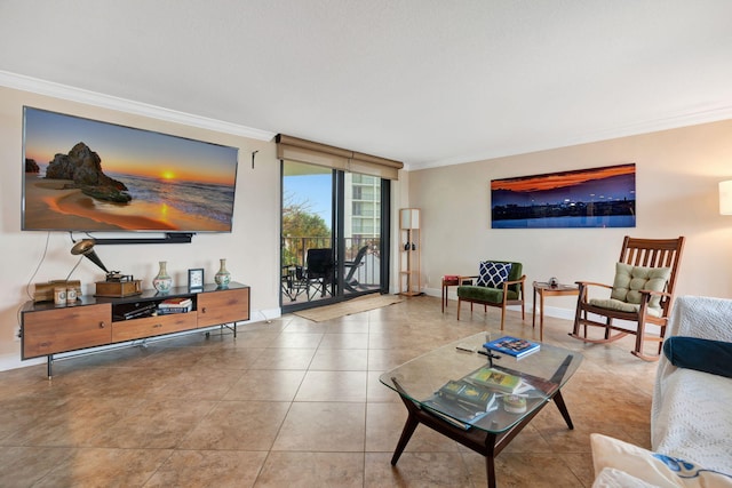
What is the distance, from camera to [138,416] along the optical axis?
6.44 feet

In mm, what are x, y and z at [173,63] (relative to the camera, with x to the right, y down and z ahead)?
(-1427, -1338, 2410)

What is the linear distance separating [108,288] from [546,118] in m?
4.55

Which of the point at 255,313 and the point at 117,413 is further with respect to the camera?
the point at 255,313

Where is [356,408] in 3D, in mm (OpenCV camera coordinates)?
(-61, 1042, 2059)

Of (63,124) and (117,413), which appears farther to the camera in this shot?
(63,124)

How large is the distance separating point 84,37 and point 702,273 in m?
5.69

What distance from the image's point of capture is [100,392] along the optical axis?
225 cm

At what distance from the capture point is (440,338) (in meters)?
3.37

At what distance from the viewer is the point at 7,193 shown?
2.58 meters

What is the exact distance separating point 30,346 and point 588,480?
11.6 ft

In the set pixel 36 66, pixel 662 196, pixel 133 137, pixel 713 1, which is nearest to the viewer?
pixel 713 1

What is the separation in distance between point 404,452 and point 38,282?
10.5 ft

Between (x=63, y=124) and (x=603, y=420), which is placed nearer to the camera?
(x=603, y=420)

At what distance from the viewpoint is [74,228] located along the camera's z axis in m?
2.77

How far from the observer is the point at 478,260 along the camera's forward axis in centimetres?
505

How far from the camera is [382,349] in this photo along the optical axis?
10.1ft

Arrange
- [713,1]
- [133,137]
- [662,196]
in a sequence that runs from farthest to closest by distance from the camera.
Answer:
[662,196] > [133,137] > [713,1]

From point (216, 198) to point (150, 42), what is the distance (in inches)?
64.0

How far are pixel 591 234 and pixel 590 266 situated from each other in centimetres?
40

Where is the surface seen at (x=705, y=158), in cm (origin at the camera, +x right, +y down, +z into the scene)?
(347, -88, 333)

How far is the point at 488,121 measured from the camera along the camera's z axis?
3.60 meters

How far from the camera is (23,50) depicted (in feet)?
7.38
